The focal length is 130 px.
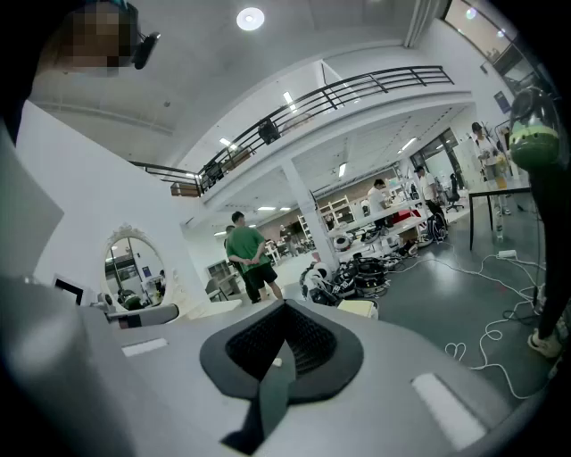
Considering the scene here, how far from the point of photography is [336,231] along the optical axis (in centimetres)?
239.6

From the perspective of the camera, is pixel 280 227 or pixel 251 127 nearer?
pixel 251 127

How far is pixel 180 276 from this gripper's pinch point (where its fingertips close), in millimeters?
1235

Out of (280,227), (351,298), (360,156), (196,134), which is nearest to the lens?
(351,298)

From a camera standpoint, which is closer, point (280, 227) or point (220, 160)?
point (220, 160)

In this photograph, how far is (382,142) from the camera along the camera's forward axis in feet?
9.670

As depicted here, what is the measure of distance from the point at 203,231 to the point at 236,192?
7.644 feet

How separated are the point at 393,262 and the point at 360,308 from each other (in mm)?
1418

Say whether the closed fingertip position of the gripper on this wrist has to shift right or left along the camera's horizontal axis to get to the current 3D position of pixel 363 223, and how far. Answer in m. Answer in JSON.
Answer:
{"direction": "right", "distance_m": 1.382}

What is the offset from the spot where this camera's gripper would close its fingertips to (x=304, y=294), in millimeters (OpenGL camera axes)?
(265, -796, -1614)

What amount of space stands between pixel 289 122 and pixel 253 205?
305.8 centimetres

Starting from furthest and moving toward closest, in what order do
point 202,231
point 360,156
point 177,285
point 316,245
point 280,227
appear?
point 280,227 > point 202,231 > point 360,156 > point 316,245 > point 177,285

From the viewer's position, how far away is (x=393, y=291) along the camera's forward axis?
1.223m

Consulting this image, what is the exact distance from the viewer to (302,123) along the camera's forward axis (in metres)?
2.356

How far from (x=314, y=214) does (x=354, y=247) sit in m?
0.967

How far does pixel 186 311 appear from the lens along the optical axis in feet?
2.564

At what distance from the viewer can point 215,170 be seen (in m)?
3.192

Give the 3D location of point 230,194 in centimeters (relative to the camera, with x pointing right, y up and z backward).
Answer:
(-125.6, 87.2, -289.9)

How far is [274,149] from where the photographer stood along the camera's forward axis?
231.7 cm

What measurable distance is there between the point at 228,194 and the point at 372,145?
4.015 m

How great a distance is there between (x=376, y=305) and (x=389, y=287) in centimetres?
46.1

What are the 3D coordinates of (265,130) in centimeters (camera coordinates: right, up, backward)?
(-45.7, 230.3, -262.1)

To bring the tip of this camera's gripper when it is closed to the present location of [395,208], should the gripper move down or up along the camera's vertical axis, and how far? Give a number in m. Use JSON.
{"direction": "up", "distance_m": 0.490}

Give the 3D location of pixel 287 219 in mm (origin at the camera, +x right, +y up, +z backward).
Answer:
(89, 550, -5633)

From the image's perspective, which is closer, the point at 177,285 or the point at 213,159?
the point at 177,285

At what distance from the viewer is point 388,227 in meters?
2.341

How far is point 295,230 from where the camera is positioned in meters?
5.469
